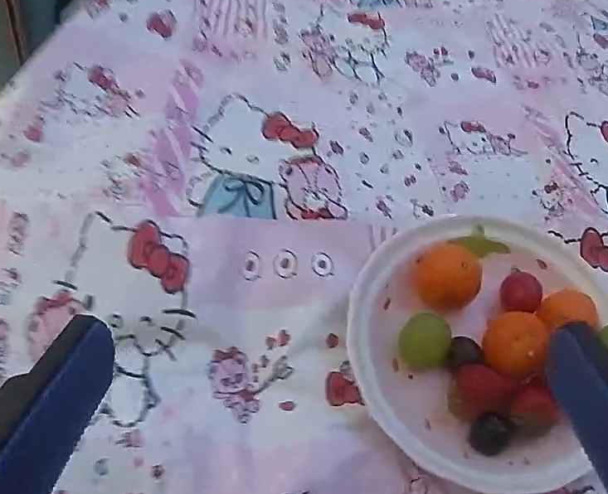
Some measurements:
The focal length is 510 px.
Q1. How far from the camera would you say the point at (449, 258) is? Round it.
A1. around 0.31 m

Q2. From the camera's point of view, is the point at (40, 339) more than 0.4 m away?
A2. no

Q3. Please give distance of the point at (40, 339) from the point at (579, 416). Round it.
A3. around 0.27 m

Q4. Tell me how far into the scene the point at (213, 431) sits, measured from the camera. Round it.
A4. around 0.25 m

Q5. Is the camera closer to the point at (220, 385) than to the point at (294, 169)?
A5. yes

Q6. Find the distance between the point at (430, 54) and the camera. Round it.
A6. around 0.49 m

